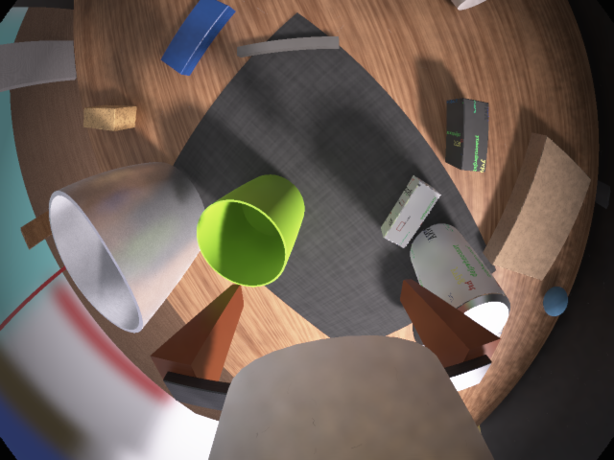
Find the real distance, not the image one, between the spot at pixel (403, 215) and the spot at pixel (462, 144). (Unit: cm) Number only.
9
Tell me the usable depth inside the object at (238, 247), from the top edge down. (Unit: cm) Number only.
8
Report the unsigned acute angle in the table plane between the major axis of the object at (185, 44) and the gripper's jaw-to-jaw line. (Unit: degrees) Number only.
48
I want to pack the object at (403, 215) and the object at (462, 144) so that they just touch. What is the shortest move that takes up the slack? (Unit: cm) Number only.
3
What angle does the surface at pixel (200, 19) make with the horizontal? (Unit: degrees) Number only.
0
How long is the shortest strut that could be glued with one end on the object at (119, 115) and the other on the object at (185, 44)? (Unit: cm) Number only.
8
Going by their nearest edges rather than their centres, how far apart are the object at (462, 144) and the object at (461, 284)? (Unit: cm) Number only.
7
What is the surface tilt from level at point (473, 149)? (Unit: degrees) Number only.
0
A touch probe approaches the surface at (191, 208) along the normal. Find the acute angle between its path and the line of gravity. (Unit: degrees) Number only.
82
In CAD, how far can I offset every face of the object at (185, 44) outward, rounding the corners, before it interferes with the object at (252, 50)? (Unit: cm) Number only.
4
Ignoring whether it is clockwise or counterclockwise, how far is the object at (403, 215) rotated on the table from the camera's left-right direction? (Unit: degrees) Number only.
66
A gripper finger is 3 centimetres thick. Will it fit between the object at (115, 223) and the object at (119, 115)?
yes
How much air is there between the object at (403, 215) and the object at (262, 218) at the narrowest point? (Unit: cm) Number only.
8
